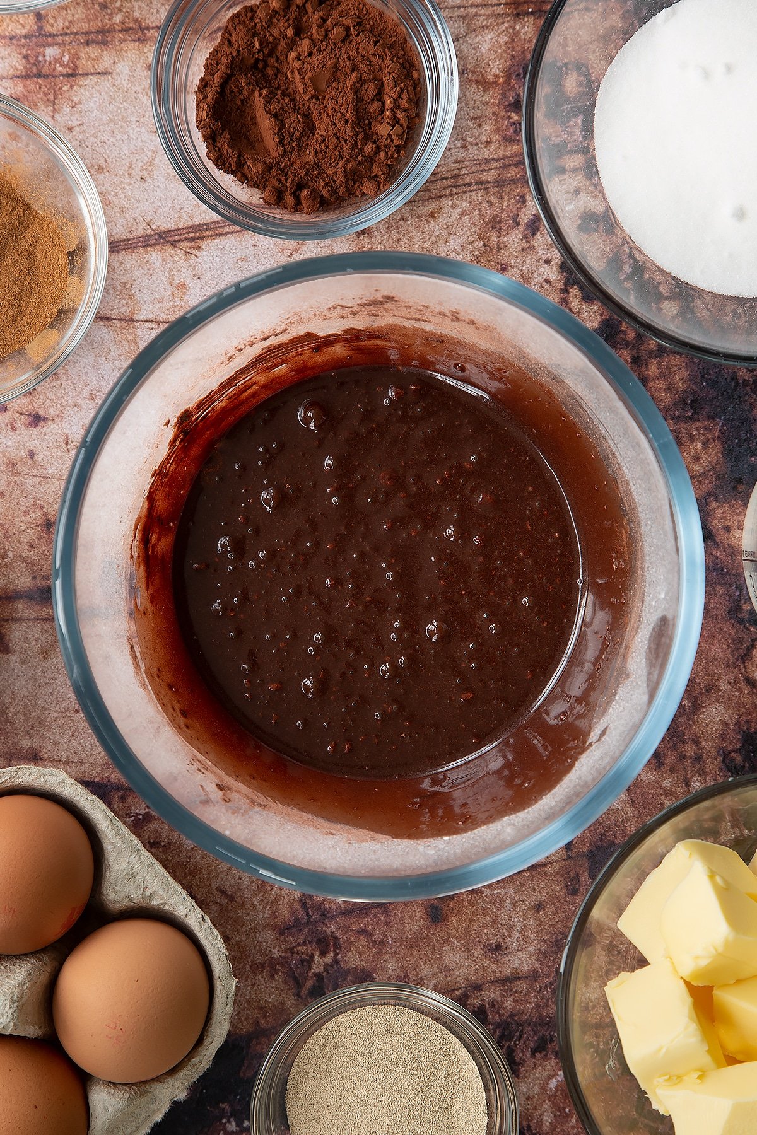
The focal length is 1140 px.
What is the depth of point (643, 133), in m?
0.33
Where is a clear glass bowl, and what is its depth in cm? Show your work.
Position in the image: (447, 338)
Edges: (84, 442), (679, 697)
Span in pixels = sqrt((679 - 84)^2 + (697 - 442)^2) = 647 px
True span ≈ 17.9 cm
Distance from the camera = focal length * true span / span in pixels = 1140 * 17.9 / 647 = 31.5 cm
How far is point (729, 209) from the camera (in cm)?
32.7
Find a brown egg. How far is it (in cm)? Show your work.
Position in the image: (130, 1000)
Edges: (89, 1072), (174, 927)
Span in pixels = sqrt((174 - 89)^2 + (1072 - 927)^2) = 168 px
True span ≈ 4.6 cm
Distance from the camera = focal length * true span / span in pixels = 1140 * 4.6 / 168 = 31.2 cm
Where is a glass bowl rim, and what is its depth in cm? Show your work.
Position in the image: (651, 715)
Edges: (57, 615), (701, 556)
Span in pixels = sqrt((701 - 57)^2 + (615 - 556)^2) = 647 px
True span ≈ 17.2 cm
Distance from the camera = focal length * true span / span in pixels = 1140 * 17.2 / 647 = 30.3 cm
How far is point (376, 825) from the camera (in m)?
0.33
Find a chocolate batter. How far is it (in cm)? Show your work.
Position in the image: (378, 571)
Edges: (334, 374), (419, 772)
Span in pixels = sqrt((419 - 334)^2 + (772 - 374)^2) = 407 px
True span ≈ 11.8 cm
Distance from the camera = focal length * true span / span in pixels = 1140 * 11.8 / 407 = 33.1 cm
